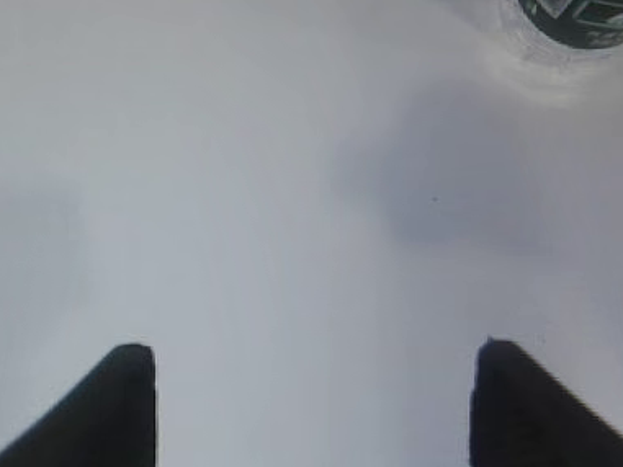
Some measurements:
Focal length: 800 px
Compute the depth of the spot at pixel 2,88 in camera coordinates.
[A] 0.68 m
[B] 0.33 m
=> B
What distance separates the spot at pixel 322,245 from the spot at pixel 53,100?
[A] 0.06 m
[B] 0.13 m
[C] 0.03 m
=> B
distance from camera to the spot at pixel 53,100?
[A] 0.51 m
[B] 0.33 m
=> B
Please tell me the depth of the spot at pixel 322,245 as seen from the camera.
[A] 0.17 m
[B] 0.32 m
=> B
